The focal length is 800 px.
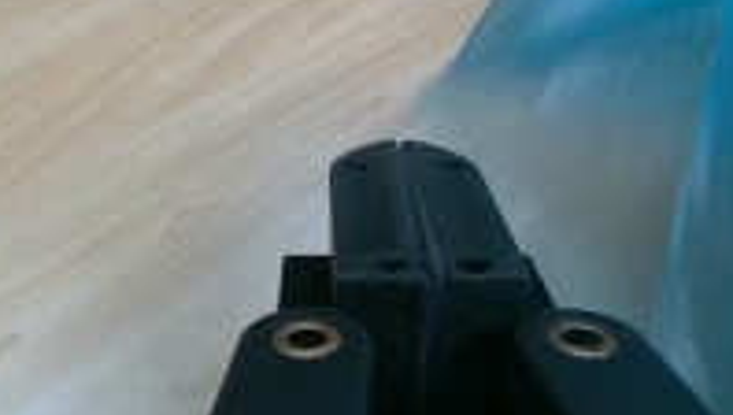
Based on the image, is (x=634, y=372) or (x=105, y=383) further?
(x=105, y=383)

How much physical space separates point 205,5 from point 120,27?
0.04 metres

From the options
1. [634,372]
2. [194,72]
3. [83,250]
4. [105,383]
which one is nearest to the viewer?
[634,372]

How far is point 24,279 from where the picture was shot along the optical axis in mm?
280

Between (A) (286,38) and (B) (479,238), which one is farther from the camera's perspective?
(A) (286,38)

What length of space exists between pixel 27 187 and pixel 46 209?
13mm

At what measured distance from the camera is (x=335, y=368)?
7.1 cm

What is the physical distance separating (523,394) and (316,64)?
0.29 metres

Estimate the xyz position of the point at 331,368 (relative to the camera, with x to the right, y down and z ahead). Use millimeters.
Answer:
(-3, 14, 71)

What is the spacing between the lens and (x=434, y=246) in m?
0.09

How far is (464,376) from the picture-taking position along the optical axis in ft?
0.28

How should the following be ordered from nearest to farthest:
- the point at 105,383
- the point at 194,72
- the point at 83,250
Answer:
1. the point at 105,383
2. the point at 83,250
3. the point at 194,72

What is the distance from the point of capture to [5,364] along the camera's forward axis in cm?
26.4

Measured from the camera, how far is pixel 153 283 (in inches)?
11.29

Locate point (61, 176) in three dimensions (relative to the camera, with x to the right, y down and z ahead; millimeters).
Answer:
(-119, -12, 305)

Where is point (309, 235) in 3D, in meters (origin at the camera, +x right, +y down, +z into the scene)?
(-0.022, 0.010, 0.306)

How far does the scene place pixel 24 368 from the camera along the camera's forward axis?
264 mm

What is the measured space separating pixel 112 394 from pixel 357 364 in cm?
21.5

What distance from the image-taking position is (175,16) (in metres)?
0.36

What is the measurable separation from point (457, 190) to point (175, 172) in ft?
0.74

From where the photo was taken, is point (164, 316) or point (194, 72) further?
point (194, 72)

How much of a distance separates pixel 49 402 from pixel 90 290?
41mm

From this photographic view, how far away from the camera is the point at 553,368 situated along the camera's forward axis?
7.1 centimetres
